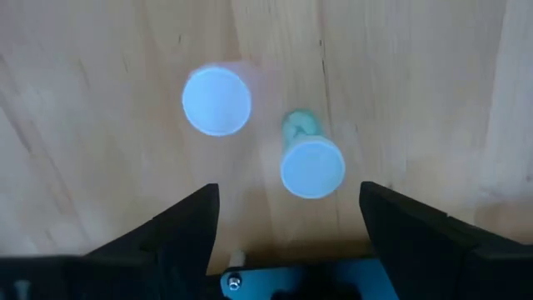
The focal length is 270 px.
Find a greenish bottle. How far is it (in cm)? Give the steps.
Position in the image: (312, 167)
Edges: (282, 154), (341, 154)
Size in pixels = 341 - 282 = 59 px
Real size ≈ 2.3 cm
Depth = focal length × real size / size in pixels = 270 × 2.3 / 59 = 10.5 cm
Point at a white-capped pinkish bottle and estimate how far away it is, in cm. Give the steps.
Position in the image: (216, 99)
Edges: (219, 62), (219, 136)
Size in pixels = 136 - 62 = 74 px
Real size ≈ 2.8 cm
Depth = focal length × real size / size in pixels = 270 × 2.8 / 74 = 10.2 cm
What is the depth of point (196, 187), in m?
0.187
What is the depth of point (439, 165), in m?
0.172
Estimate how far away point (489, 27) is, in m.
0.142
